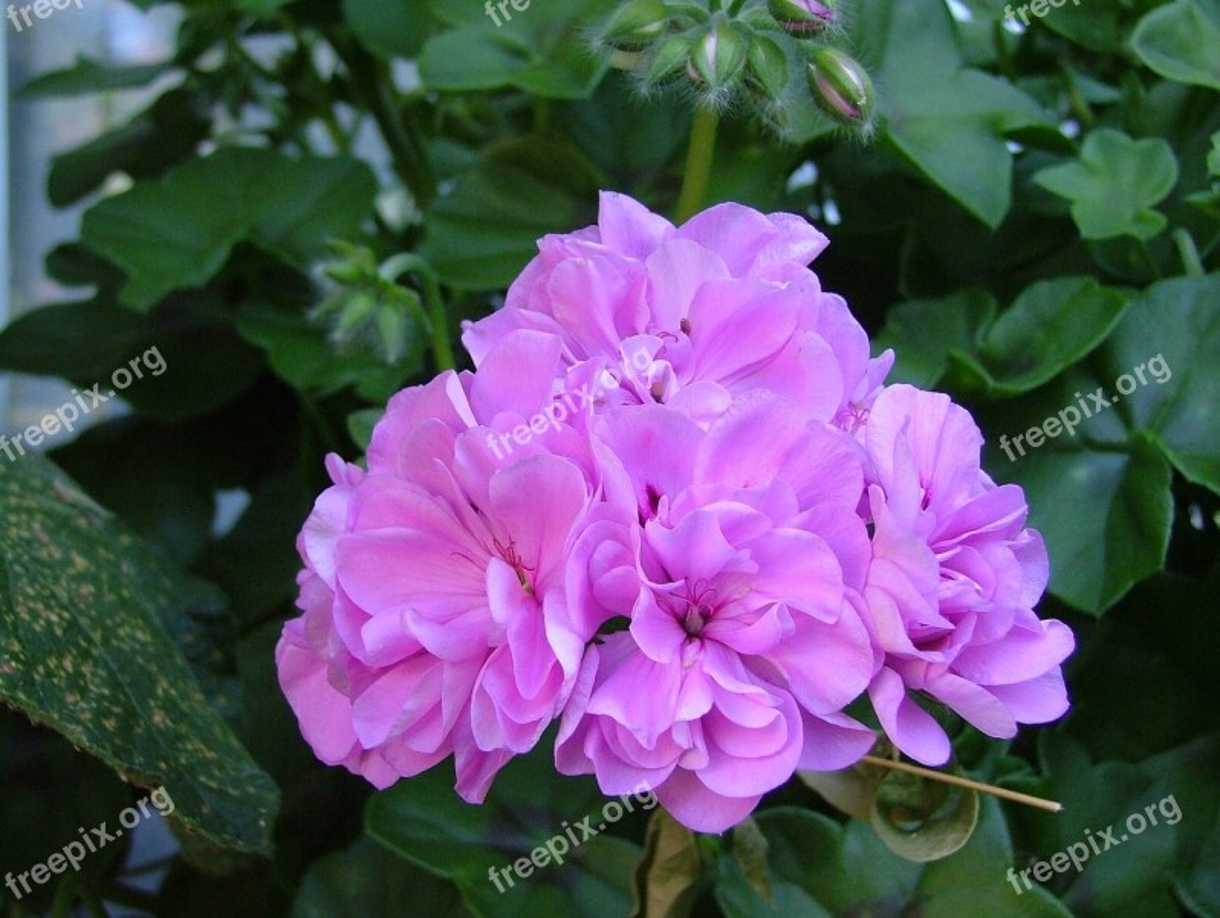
The range offset of the green leaf seen at (225, 218) beyond the pink flower seen at (442, 580) is 148 mm.
The distance between the lens and the pink geranium flower cluster seen at (664, 537) is 200 mm.
Of point (1006, 430) and the thin brown stick seen at (965, 784), the more remote from the camera is point (1006, 430).
Seen from the camera, point (410, 582) lies at a depth of 209 mm.
Point (1110, 657) is at a depth of 301 mm.
Relative to the camera, point (601, 692) sits at a depth of 199 mm.
Taking depth into account, the pink flower seen at (442, 580) and the thin brown stick seen at (965, 784) are 74 mm apart.
